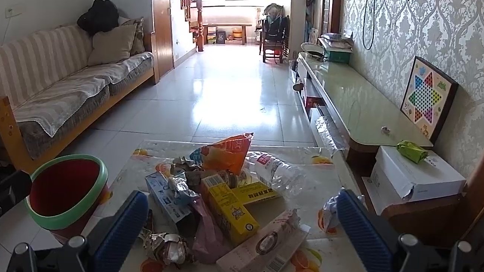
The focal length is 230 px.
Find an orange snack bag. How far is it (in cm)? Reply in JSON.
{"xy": [229, 152], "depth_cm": 43.5}
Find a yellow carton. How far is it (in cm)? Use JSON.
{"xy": [231, 210], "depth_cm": 34.9}
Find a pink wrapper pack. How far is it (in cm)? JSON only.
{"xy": [263, 253], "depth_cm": 29.7}
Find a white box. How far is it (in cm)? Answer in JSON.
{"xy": [416, 173], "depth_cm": 54.0}
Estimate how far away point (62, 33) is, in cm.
143.7
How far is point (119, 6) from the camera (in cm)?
209.1
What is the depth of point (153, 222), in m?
0.385
